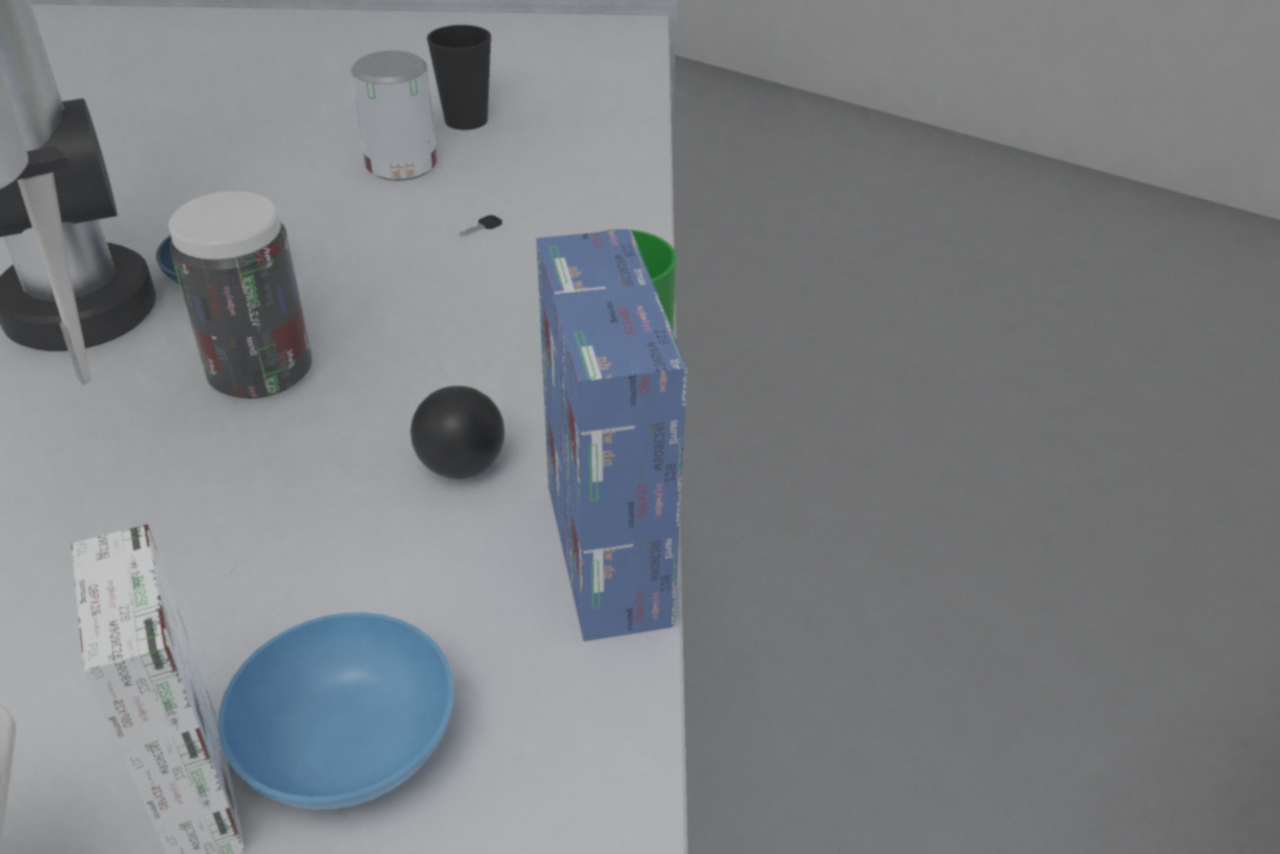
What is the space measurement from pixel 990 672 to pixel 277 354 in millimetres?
1210

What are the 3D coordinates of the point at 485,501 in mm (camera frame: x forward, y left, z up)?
(836, 110, -53)

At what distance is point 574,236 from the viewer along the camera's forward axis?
0.716 m

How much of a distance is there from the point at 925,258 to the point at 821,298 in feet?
0.982

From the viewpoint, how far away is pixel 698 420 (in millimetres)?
2154

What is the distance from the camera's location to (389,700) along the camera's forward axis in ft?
2.289

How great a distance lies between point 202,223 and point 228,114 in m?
0.524

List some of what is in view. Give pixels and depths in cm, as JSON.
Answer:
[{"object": "box", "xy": [612, 430], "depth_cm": 63.3}, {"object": "can", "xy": [394, 114], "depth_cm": 114.8}]

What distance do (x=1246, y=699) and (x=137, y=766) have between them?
5.254 feet

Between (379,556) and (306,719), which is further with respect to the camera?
(379,556)

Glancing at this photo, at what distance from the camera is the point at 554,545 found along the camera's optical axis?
804 mm

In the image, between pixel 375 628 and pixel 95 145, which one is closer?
pixel 375 628

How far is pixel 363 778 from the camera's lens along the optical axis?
65.7cm

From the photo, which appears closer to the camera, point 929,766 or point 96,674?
point 96,674

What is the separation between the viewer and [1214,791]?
1570 mm

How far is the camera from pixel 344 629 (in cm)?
70.7

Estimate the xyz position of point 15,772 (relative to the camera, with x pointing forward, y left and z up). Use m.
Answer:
(0.661, 0.351, -0.194)

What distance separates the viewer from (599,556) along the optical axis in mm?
692
